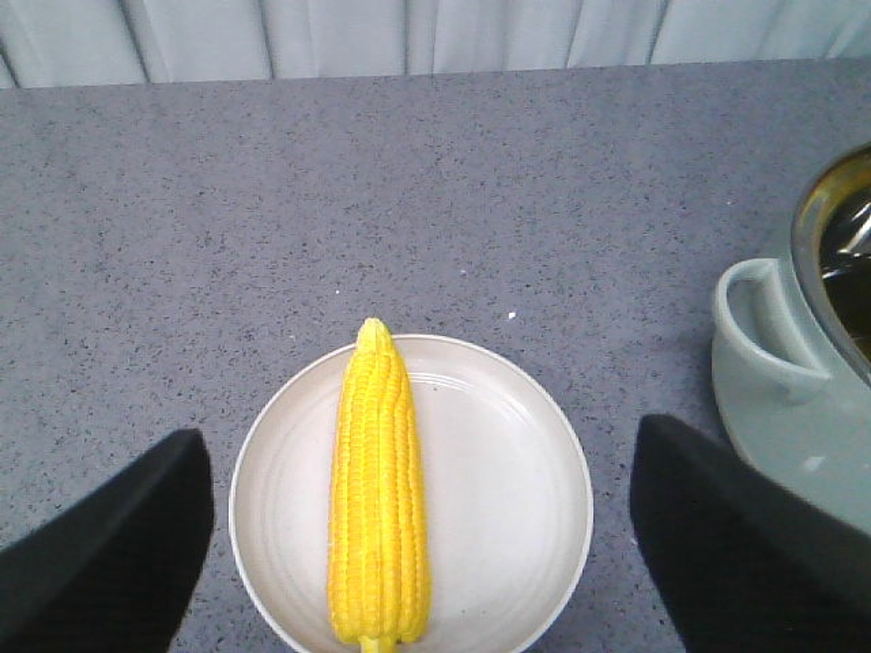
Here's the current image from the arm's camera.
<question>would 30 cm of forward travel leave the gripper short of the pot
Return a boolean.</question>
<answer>False</answer>
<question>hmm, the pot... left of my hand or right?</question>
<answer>Right</answer>
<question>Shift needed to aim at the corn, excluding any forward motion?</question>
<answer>1.6 cm left, then 16.1 cm down</answer>
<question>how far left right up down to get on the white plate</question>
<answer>5.5 cm right, then 17.4 cm down</answer>
